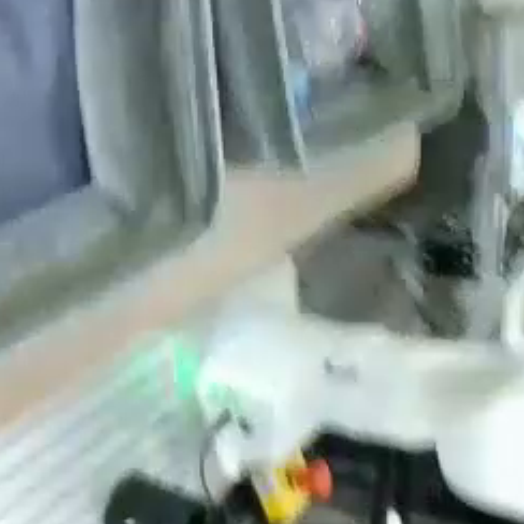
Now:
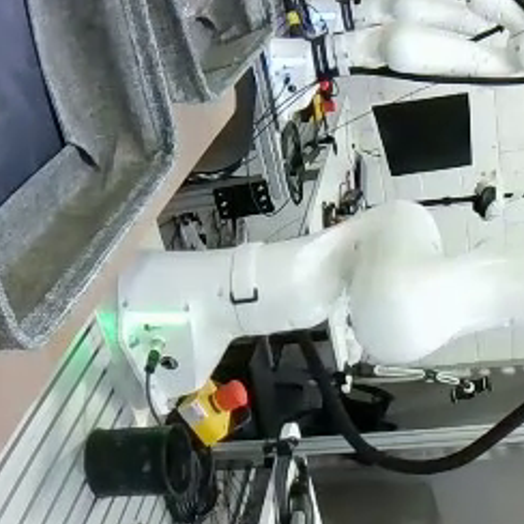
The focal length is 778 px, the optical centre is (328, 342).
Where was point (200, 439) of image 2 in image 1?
[266, 510]
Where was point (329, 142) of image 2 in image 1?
out of view
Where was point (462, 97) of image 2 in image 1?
out of view
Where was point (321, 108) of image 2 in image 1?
out of view
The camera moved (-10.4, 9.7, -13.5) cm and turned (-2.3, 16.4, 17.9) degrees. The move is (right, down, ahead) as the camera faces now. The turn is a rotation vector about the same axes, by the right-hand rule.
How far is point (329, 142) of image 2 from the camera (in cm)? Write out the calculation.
Same point in image 1: out of view, so can't triangulate
Estimated depth ≈ 242.2 cm
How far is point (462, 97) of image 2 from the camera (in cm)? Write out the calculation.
Same point in image 1: out of view, so can't triangulate
Estimated depth ≈ 273.9 cm
